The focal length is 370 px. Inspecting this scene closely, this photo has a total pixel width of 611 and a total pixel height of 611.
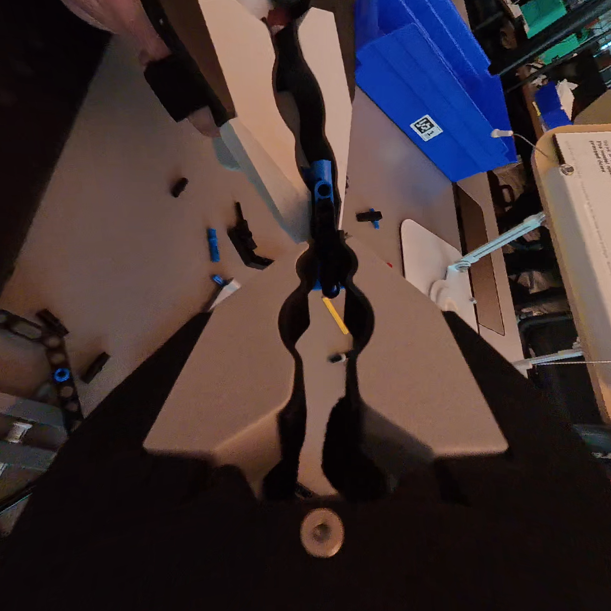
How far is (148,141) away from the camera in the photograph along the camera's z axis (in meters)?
0.25

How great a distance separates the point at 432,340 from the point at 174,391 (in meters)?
0.06

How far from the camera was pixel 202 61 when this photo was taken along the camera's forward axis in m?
0.12

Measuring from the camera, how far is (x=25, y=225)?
0.18 metres

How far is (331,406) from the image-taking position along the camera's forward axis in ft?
1.00

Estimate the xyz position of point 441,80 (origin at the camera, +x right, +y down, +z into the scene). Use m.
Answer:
(0.170, -0.282, 0.427)

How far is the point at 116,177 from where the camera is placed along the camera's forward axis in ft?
0.75

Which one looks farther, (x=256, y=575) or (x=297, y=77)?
(x=297, y=77)

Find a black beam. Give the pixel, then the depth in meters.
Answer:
(324, 223), 0.145 meters

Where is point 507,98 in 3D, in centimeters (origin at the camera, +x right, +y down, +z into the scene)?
(123.6, -127.2, 208.3)

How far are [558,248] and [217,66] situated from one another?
0.35 m

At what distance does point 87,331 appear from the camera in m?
0.20

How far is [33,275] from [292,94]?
15.6cm

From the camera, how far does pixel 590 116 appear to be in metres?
1.72

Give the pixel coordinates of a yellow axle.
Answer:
[336,315]

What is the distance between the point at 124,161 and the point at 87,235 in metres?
0.06

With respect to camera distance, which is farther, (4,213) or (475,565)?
(4,213)

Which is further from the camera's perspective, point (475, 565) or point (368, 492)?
point (368, 492)

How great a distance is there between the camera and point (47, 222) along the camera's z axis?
201 mm
